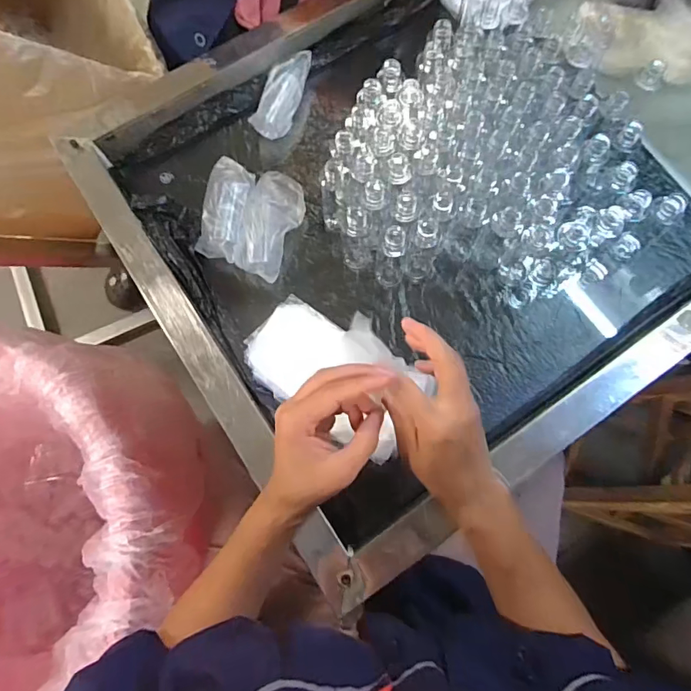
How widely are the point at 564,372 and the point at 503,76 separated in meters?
0.330

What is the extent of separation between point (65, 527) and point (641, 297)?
3.359 ft

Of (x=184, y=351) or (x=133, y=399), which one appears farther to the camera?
(x=133, y=399)

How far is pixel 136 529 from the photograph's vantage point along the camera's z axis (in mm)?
522

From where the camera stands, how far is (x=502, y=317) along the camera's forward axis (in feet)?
1.699

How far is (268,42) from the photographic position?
0.585 m

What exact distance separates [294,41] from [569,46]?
32.7 centimetres

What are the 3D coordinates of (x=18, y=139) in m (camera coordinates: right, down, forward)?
(-0.448, -0.282, 0.636)

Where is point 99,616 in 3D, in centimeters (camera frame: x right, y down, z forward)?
(-26.5, 29.1, 49.7)

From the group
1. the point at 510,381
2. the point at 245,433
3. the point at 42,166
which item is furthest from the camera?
the point at 42,166

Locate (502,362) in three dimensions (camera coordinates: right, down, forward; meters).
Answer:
(0.171, 0.019, 0.506)

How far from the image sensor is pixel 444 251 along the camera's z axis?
0.532 meters

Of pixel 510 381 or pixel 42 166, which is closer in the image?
pixel 510 381

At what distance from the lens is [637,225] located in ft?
1.692

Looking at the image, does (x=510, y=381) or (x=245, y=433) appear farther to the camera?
(x=510, y=381)

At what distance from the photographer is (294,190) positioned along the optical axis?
52.7 centimetres

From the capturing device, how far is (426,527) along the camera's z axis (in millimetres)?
418

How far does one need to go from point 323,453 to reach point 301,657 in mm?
155

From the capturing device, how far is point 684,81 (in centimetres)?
57.5

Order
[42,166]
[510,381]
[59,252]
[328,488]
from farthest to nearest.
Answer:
[59,252] → [42,166] → [510,381] → [328,488]

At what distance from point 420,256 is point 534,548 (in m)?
0.313

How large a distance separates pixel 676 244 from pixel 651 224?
0.045 meters

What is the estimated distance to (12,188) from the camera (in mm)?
680
